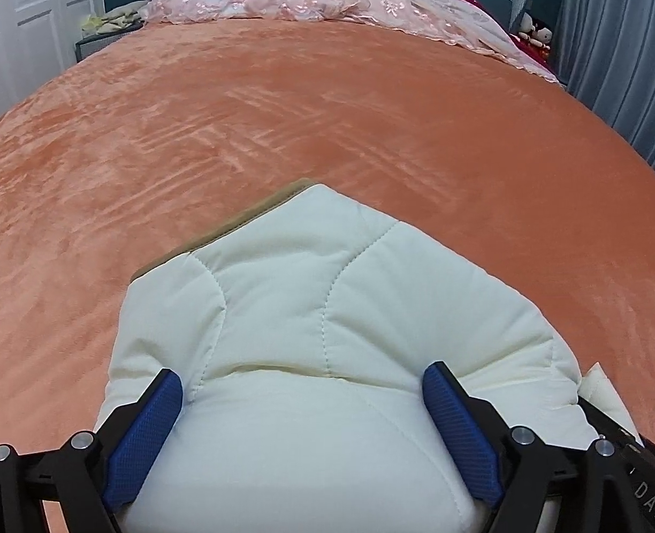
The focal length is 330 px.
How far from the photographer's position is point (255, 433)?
9.0 centimetres

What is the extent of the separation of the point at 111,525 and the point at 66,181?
0.315 m

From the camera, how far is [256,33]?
0.693 meters

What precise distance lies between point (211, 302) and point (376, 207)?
16.0cm

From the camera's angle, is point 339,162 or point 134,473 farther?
point 339,162

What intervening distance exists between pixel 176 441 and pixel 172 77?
1.717 feet

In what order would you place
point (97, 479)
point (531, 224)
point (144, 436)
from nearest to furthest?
point (97, 479)
point (144, 436)
point (531, 224)

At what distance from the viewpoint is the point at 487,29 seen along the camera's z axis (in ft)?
3.262

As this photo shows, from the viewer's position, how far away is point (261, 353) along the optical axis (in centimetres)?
10.6

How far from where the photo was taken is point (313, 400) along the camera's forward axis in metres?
0.099

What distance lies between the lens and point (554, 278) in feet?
0.708

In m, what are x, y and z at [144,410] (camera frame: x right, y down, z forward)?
(-0.052, 0.041, 0.077)

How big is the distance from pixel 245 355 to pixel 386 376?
4.8 cm

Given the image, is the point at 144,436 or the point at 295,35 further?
the point at 295,35

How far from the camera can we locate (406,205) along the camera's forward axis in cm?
24.7

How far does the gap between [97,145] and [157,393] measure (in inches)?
12.61

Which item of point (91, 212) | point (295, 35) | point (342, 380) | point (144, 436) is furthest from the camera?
point (295, 35)

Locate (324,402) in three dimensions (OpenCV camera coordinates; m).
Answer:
(-0.001, 0.043, 0.099)

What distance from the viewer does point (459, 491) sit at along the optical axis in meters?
0.069

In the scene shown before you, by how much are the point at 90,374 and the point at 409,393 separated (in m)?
0.152

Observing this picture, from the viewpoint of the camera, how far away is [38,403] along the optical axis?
11.2 cm

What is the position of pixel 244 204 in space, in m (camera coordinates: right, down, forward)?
(-0.059, -0.045, 0.229)

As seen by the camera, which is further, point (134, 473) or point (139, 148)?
point (139, 148)
